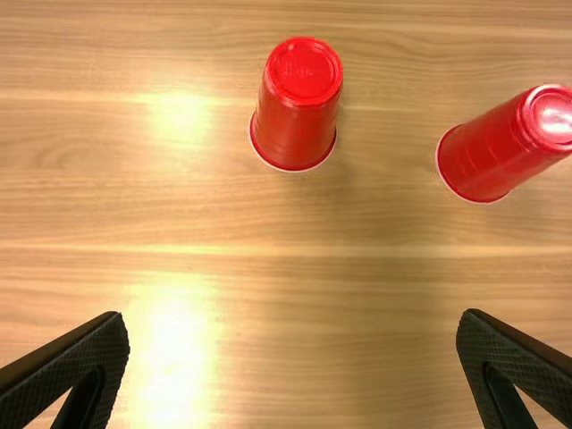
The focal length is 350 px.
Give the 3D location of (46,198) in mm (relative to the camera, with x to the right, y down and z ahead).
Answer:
(-245, -14, 351)

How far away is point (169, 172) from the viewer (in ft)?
1.201

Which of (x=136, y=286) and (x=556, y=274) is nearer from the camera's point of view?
(x=136, y=286)

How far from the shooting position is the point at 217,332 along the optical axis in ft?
1.115

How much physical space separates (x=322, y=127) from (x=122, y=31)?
0.266m

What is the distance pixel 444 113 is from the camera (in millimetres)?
406

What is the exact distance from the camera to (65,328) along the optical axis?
0.329 metres

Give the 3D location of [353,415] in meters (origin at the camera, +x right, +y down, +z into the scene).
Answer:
(0.062, 0.196, 0.335)

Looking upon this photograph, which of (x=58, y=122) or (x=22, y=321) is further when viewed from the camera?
(x=58, y=122)

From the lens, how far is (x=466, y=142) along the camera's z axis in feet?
1.140

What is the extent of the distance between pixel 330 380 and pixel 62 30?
0.472 meters

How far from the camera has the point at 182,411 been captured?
324 mm

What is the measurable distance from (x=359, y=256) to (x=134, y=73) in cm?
31.6

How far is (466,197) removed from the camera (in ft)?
1.260

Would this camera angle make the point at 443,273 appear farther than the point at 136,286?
Yes

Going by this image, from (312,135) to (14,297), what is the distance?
1.055 ft

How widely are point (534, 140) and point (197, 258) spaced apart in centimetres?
32.1

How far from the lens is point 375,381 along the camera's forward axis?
343 mm

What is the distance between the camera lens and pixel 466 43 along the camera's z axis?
0.427 m

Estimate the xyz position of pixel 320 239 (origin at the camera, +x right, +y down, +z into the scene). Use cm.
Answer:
(3.3, 2.8, 36.6)

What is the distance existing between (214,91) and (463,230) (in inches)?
12.34
